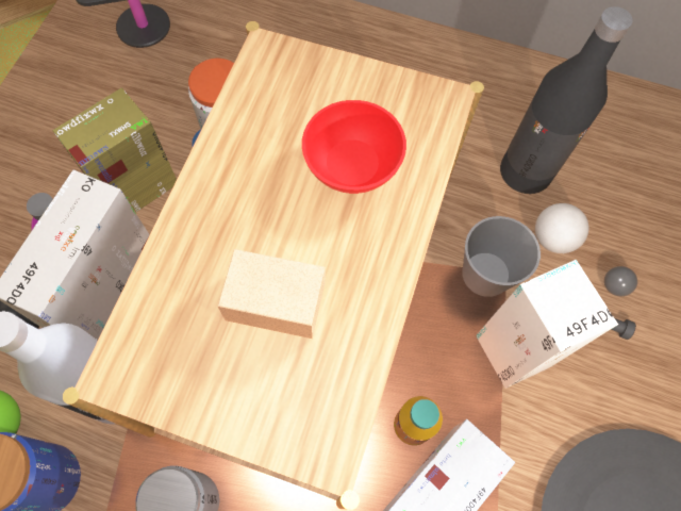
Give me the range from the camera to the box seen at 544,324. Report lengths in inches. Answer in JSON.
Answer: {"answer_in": 24.2}
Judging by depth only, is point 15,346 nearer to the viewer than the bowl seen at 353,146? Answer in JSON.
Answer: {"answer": true}
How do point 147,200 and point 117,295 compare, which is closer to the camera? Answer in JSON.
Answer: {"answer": "point 117,295"}
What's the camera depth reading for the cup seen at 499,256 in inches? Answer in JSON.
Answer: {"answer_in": 33.4}
